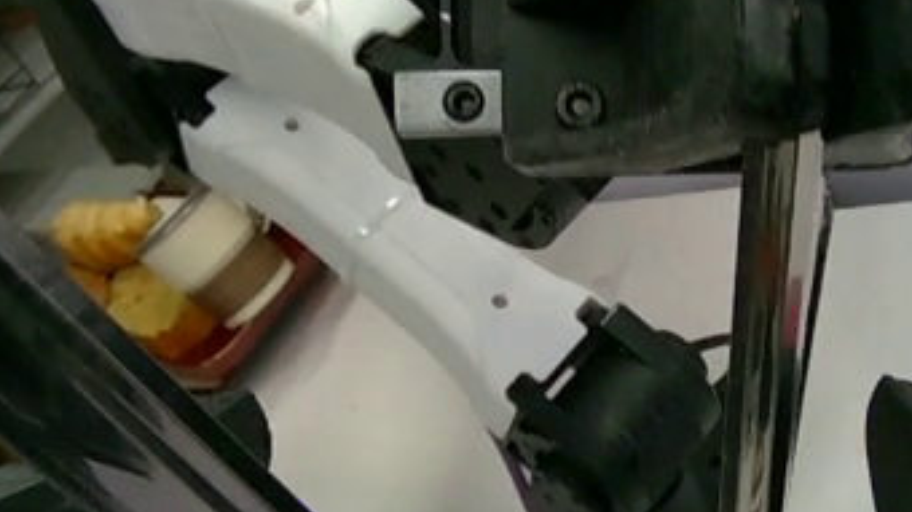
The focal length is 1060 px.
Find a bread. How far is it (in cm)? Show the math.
Pixel: (100, 234)
Opposite edges: (105, 203), (108, 273)
Size in pixels = √((108 - 105)² + (273 - 203)²) = 70 px
Actual size ≈ 4.8 cm
Depth = focal length × actual size / size in pixels = 1060 × 4.8 / 70 = 72.7 cm
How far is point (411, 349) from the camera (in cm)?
74.7
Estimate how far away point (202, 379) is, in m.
0.718
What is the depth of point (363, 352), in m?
0.766
